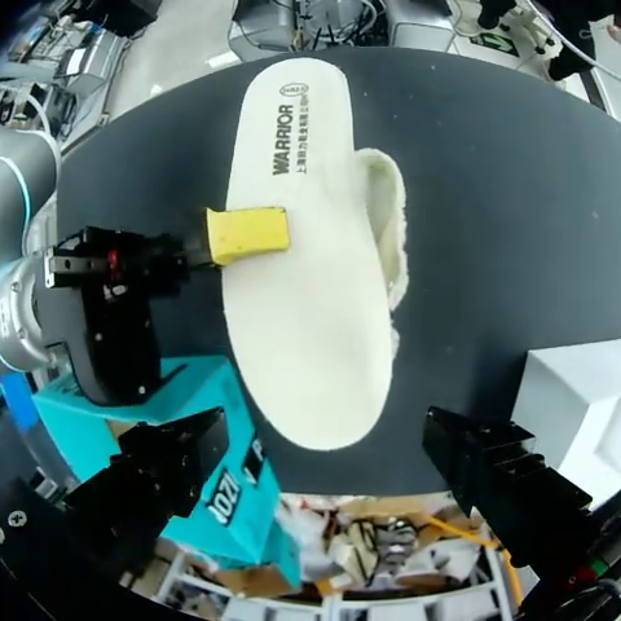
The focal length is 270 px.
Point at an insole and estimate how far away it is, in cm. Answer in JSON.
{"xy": [304, 246], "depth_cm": 13.2}
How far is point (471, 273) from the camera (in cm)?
28.2
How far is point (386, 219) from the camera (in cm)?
24.2
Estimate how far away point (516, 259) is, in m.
0.27
